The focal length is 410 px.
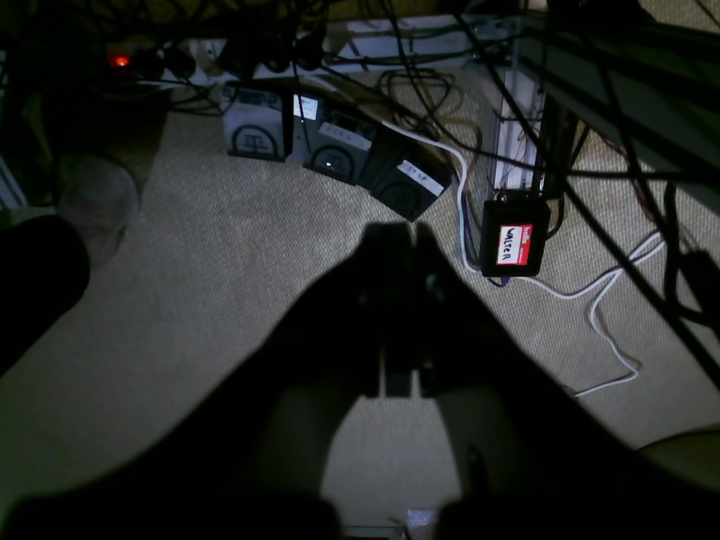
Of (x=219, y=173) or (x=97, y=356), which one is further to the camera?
(x=97, y=356)

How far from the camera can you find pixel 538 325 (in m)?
0.825

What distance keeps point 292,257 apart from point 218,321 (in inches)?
9.08

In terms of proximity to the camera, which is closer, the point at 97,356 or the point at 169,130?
the point at 169,130

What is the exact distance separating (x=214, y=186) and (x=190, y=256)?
15.6 centimetres

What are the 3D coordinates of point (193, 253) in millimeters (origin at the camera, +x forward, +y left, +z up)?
(773, 301, 29)

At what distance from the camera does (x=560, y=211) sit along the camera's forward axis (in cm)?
68.5

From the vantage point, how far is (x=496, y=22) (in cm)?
45.1

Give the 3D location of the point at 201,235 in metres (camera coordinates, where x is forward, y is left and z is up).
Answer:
(0.750, 0.279, 0.062)

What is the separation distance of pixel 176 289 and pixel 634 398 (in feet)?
3.401

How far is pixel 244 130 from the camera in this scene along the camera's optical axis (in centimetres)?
58.8

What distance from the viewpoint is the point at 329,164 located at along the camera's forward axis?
615mm

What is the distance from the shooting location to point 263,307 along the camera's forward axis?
2.701 feet

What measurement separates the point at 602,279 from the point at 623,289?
0.058m

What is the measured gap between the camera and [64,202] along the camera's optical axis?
67.7 centimetres

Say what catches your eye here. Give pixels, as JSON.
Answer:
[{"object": "red label", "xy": [514, 244]}]

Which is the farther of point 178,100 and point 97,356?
point 97,356

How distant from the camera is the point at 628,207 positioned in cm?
65.5
